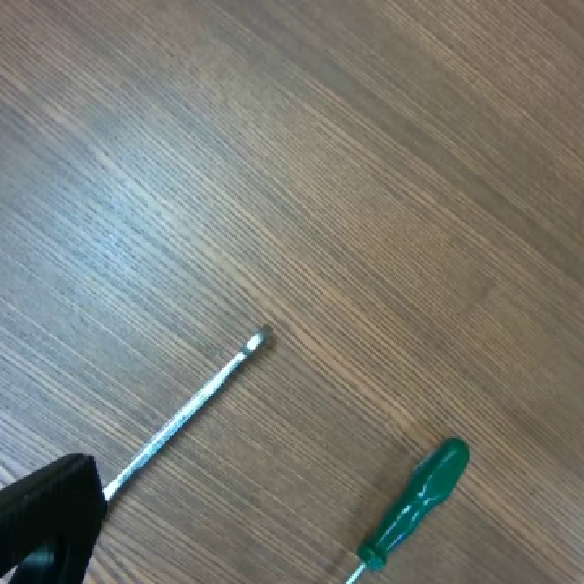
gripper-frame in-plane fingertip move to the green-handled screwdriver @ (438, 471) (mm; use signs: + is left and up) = [-41, -117]
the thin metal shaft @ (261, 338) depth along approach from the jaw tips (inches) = 6.0
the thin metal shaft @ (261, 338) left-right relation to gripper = left
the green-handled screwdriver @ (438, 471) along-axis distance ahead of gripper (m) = 0.120
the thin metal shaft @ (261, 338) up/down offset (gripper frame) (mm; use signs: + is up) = -62
